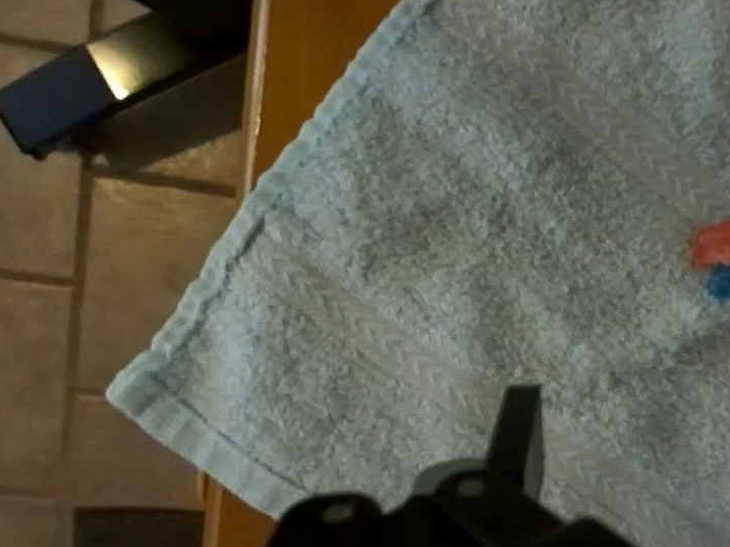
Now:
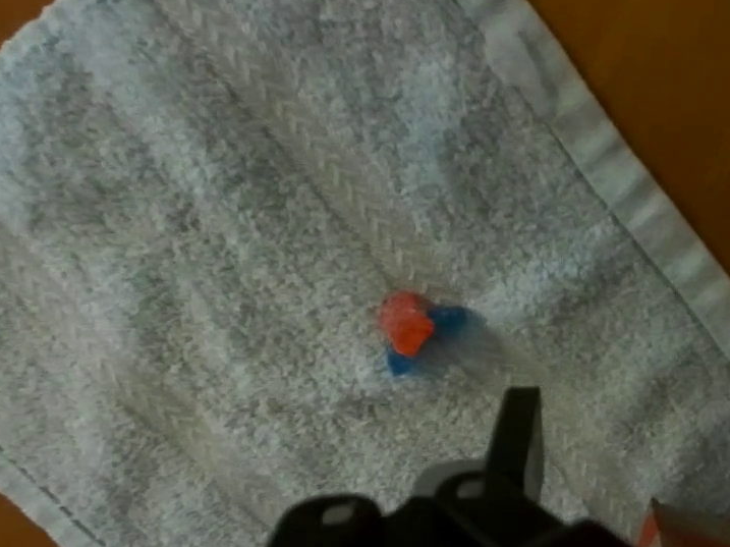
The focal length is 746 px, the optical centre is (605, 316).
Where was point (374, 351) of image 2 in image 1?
[693, 292]
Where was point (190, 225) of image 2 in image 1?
[508, 224]
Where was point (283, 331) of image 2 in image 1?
[606, 302]
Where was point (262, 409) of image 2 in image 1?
[602, 387]
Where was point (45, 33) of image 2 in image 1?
[355, 84]
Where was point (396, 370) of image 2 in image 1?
[721, 300]
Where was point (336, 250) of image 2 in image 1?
[638, 206]
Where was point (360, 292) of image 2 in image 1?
[668, 240]
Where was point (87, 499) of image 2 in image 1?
hidden
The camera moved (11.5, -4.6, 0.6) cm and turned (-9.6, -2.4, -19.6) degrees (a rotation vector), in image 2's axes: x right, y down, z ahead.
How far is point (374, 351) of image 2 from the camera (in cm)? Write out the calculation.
Match in image 1: (693, 292)
Lens distortion: small
With the camera's turn undone = (693, 292) rotated by (9.6, 2.4, 19.6) degrees = (751, 204)
Parallax in x = 751 - 374 = 377 px
Pixels from centre = 751 - 605 = 146 px
Depth = (focal length × move right - pixels from centre × move ahead) / parallax = (746 × 11.5 - 146 × 0.6) / 377 = (8579 - 87.6) / 377 = 8491.4 / 377 = 22.5 cm
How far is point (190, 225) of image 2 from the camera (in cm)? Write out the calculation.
Match in image 1: (508, 224)
Lens distortion: small
With the camera's turn undone = (508, 224) rotated by (9.6, 2.4, 19.6) degrees = (595, 73)
Parallax in x = 595 - 190 = 405 px
Pixels from centre = 595 - 605 = -10 px
Depth = (focal length × move right - pixels from centre × move ahead) / parallax = (746 × 11.5 - (-10) × 0.6) / 405 = (8579 - (-6)) / 405 = 8585 / 405 = 21.2 cm
